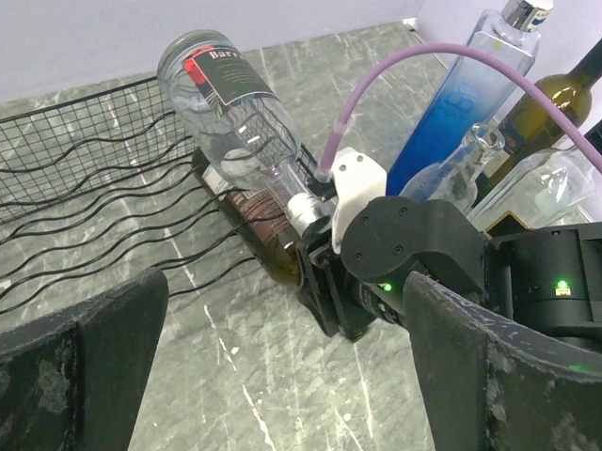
Distance of the spot at pixel (484, 385) from the lens in inches? 3.4 in
Answer this for the image: the spot at pixel (113, 66) closer to the camera than the spot at pixel (258, 385)? True or false? false
Based on this photo, what's the distance between the spot at pixel (387, 368) and the spot at pixel (14, 244) in inches? 17.9 in
At what distance from the camera does the spot at pixel (387, 368) appear in inches? 18.6 in
I'd like the distance from the camera to the spot at pixel (14, 244). Report lengths in inches. 18.2 in
From this vantage point, how far off is the spot at pixel (161, 402) in inches? 16.2 in
